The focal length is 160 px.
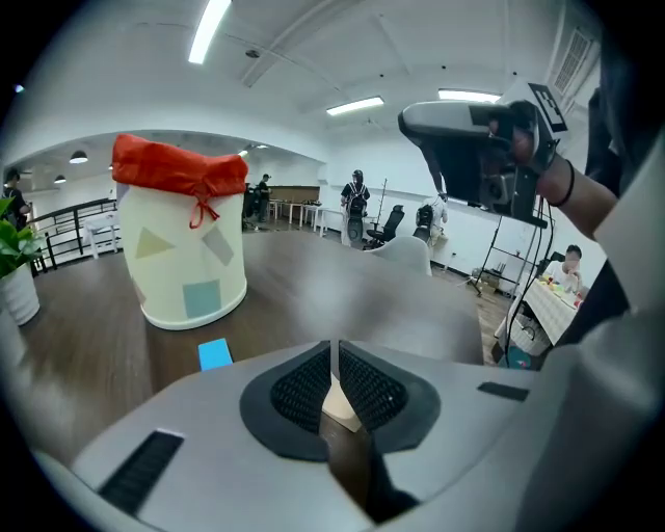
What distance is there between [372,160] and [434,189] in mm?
1723

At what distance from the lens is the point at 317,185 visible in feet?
15.473

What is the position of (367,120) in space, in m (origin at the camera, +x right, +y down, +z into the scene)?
(0.827, -3.474, 2.955)

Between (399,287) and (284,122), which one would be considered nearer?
(399,287)

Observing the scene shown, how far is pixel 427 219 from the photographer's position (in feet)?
7.838

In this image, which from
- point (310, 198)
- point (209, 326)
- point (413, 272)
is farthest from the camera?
point (310, 198)

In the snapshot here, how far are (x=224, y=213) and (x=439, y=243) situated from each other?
3.892 meters

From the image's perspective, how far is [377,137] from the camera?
3.261 meters

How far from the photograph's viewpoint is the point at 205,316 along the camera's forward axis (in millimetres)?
161

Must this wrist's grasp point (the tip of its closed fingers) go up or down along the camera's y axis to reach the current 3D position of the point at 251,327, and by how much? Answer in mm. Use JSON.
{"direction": "down", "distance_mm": 30}

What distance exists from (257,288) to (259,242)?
0.313 m

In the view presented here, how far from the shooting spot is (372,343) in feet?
0.611

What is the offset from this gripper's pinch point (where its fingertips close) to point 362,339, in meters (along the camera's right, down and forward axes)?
(0.030, 0.045, 0.081)

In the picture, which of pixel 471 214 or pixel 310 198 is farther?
pixel 310 198

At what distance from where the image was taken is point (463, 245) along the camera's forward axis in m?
2.783

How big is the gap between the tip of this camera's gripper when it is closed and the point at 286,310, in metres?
0.142

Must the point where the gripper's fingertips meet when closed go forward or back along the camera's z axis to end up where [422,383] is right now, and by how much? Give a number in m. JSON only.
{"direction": "back", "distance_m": 0.061}

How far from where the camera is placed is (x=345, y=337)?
0.193 m

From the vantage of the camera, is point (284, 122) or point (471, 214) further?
point (284, 122)

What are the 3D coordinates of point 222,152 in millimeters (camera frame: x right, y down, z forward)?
(-3281, -3331, 3516)

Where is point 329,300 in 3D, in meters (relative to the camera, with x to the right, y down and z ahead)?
(-0.005, 0.064, 0.267)

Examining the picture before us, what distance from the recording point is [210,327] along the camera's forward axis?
0.535 feet

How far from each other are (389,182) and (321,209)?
74.28 inches

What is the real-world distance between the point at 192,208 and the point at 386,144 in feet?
14.591

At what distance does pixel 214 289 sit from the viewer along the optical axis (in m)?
0.167

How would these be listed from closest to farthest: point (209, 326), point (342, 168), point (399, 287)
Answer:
point (209, 326) → point (399, 287) → point (342, 168)
